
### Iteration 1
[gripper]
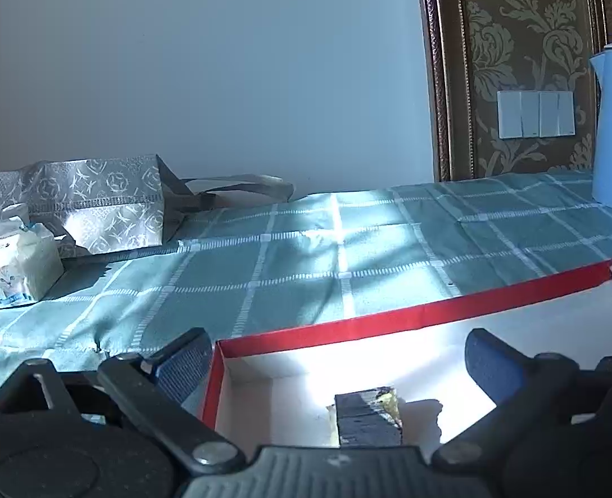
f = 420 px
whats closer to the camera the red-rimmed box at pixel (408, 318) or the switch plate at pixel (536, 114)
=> The red-rimmed box.
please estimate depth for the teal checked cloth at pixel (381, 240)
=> Approx. 47.2cm.
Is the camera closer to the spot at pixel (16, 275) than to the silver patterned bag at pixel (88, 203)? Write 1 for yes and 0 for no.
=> 1
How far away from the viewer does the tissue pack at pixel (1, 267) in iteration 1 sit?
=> Approx. 39.0cm.

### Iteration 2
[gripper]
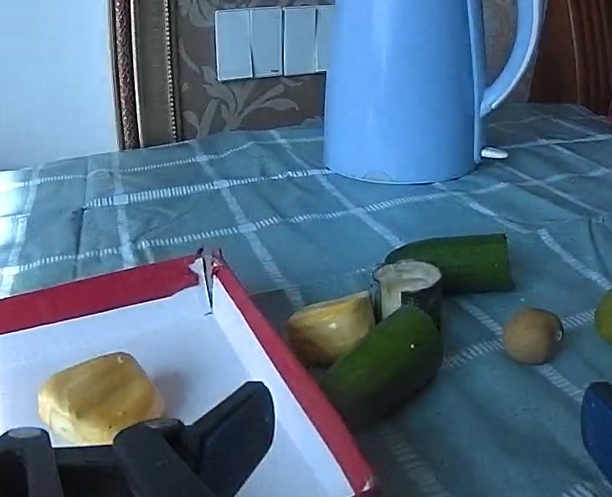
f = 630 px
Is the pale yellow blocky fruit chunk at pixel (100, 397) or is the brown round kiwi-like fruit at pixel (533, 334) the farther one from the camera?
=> The brown round kiwi-like fruit.
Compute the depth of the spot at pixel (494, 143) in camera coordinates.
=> Approx. 65.6cm.
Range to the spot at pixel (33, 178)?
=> Approx. 61.5cm.
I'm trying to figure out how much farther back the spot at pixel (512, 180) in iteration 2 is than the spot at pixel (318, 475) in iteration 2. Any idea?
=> Approx. 32.2cm.
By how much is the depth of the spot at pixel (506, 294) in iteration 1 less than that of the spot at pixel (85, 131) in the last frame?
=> 46.2cm.
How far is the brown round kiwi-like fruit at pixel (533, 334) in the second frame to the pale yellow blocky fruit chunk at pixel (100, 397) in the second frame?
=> Approx. 19.6cm.
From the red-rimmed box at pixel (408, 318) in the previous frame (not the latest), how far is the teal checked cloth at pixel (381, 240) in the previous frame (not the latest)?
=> Approx. 20.9cm.
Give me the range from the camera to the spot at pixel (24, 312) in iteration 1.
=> Approx. 39.4cm.
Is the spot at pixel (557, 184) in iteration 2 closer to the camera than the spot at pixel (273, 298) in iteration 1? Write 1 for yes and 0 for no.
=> 0
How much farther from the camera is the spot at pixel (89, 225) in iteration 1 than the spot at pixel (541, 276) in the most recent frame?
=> 13.3cm.
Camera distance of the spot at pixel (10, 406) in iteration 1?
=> Approx. 7.0cm.
